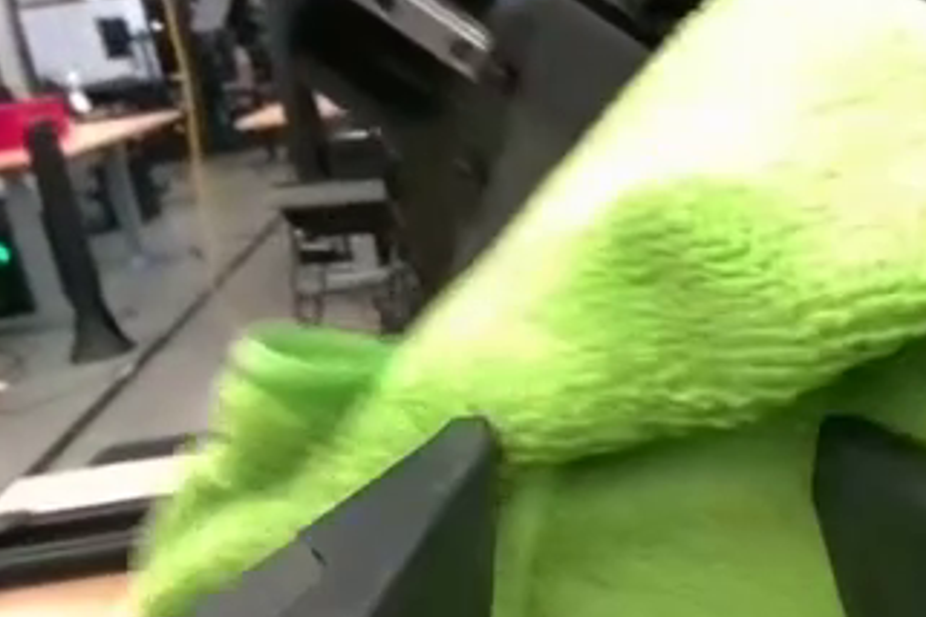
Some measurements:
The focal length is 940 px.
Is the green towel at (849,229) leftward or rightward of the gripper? I'm going with right.
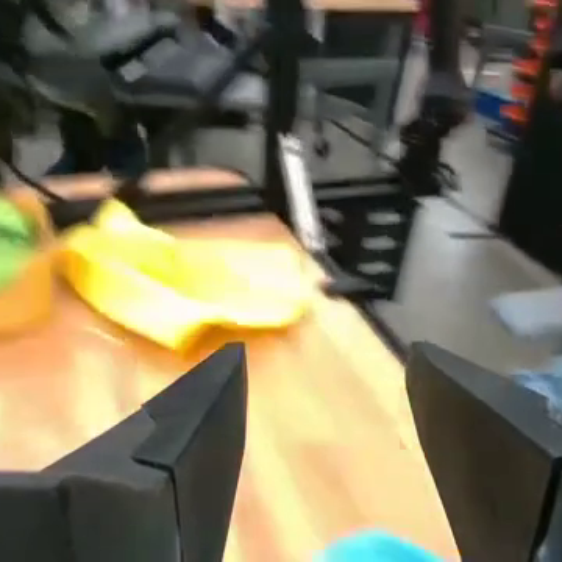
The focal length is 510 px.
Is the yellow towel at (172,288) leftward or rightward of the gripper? I'm going with left.
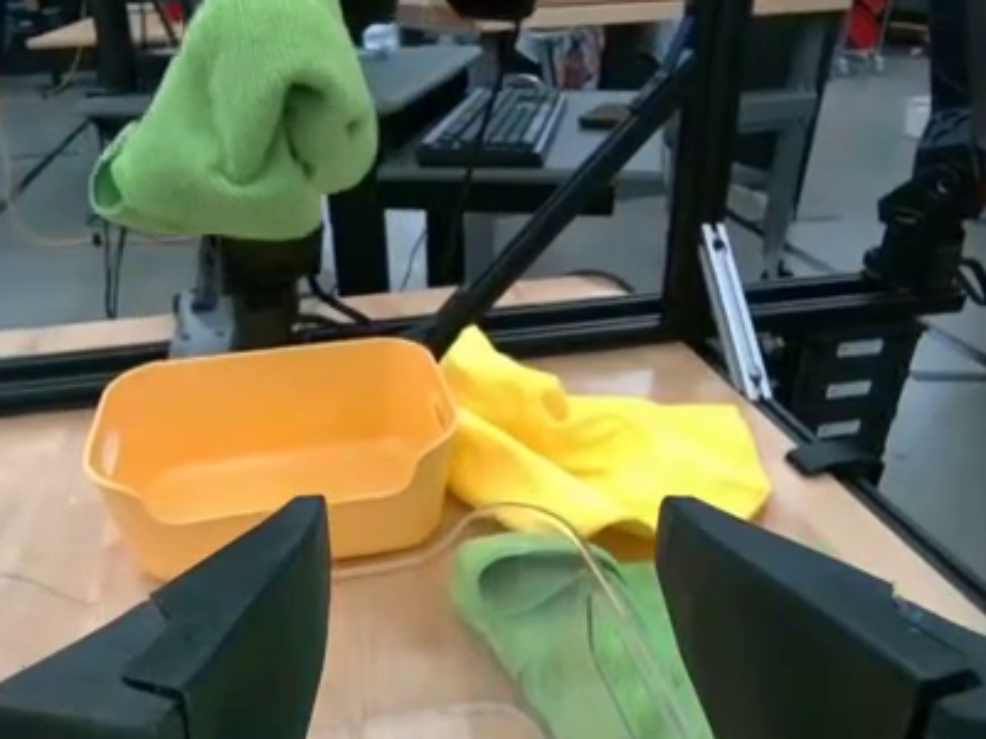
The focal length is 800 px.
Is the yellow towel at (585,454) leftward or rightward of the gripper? I'm going with right.
